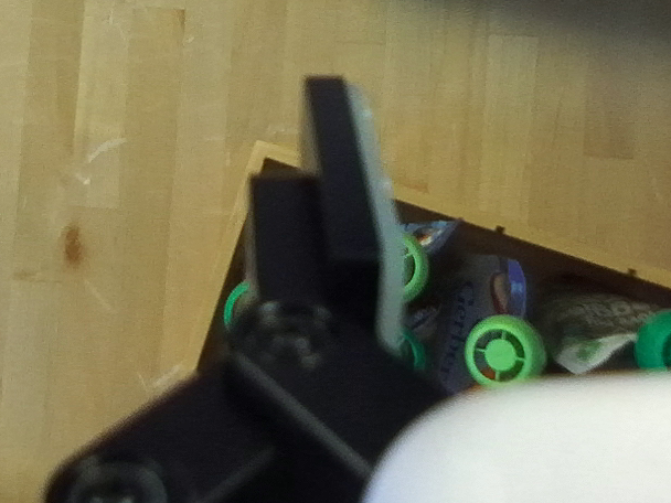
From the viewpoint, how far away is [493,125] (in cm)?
64.6

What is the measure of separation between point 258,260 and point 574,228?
53.4 centimetres

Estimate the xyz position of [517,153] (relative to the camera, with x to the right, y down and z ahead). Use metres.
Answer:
(0.099, -0.055, 0.648)

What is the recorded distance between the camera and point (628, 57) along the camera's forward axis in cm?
65.0

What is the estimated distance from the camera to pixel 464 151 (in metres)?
0.65

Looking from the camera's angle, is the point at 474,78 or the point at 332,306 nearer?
the point at 332,306

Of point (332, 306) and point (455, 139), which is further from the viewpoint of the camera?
point (455, 139)

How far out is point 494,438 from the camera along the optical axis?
0.09 meters

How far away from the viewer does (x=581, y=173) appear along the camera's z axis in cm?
65.2

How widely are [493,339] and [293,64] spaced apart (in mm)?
213

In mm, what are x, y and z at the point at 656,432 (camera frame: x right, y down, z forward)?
(24, 13, 92)

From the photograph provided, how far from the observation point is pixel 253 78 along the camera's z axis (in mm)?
632

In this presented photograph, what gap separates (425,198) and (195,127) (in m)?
0.13

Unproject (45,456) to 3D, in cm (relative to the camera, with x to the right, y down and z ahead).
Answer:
(-15.8, 11.1, 63.6)

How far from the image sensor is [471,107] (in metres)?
0.64

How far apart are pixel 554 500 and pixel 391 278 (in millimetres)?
44

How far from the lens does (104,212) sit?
0.63 meters

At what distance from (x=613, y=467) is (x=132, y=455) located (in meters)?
0.04

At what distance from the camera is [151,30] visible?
0.62 metres

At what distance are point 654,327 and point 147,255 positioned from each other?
0.893 ft
